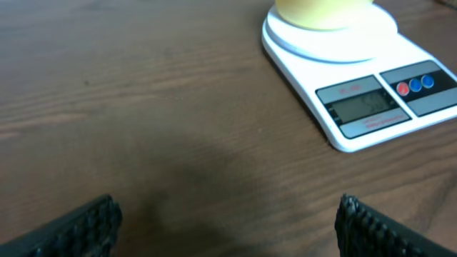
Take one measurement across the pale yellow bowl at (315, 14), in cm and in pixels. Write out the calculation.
True size ≈ 8.2 cm
Opposite edges: (280, 14), (362, 14)
Size in pixels = 362 − 280 = 82 px
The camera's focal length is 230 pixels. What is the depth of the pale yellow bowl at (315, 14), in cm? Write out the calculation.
Depth = focal length × true size / size in pixels = 230 × 8.2 / 82 = 23.0 cm
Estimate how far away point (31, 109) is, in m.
0.235
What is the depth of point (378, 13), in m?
0.267
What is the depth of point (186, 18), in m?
0.346
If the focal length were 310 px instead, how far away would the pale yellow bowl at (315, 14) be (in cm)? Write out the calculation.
Depth = focal length × true size / size in pixels = 310 × 8.2 / 82 = 31.0 cm
